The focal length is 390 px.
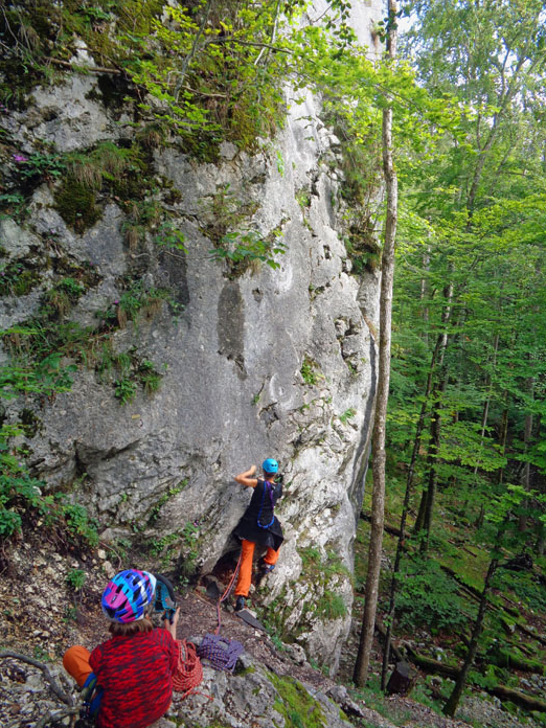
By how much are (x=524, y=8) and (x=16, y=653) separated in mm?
20133

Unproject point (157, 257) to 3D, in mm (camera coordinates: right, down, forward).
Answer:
(-1647, -1513, 5552)

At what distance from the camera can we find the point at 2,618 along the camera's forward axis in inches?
136

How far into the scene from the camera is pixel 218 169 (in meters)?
6.28

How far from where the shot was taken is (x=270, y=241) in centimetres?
697

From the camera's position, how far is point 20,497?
4.18 m

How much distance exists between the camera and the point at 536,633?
12020 millimetres

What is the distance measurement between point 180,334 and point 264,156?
146 inches

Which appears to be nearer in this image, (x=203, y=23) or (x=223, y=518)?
(x=203, y=23)

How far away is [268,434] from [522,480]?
38.7ft

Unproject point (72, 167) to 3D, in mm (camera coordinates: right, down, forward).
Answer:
(-2569, -2516, 4996)

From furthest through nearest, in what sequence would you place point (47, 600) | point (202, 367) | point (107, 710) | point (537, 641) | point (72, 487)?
point (537, 641), point (202, 367), point (72, 487), point (47, 600), point (107, 710)

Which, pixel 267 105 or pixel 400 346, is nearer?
pixel 267 105

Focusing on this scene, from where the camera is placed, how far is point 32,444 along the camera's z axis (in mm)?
4442

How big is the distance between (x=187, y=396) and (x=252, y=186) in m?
3.80

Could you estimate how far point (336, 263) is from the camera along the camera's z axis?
9236 millimetres

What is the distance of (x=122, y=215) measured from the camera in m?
5.36

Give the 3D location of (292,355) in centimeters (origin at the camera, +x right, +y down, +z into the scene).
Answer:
(37, -17, 748)

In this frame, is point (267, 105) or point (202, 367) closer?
point (202, 367)

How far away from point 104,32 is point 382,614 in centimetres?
1426

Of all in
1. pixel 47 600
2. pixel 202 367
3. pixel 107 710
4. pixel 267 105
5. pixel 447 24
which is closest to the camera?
pixel 107 710

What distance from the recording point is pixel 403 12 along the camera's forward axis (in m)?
5.49

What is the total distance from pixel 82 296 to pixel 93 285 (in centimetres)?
22
